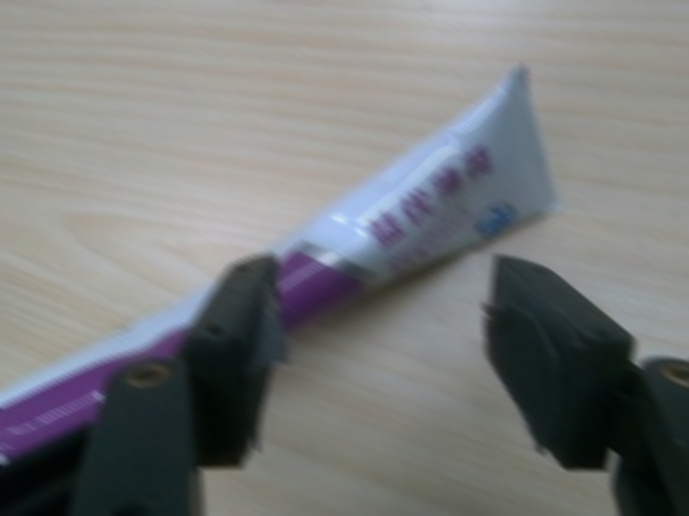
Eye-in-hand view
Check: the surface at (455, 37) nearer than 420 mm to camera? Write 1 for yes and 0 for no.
1
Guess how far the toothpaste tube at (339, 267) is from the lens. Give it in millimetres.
around 110 mm
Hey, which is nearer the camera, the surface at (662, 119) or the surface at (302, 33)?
the surface at (662, 119)
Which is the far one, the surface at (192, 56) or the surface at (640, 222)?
the surface at (192, 56)
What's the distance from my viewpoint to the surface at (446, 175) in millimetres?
around 130 mm
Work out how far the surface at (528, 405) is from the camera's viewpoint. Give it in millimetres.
around 86 mm
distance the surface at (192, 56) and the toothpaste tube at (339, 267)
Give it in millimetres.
around 139 mm
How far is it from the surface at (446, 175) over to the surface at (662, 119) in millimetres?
around 82 mm
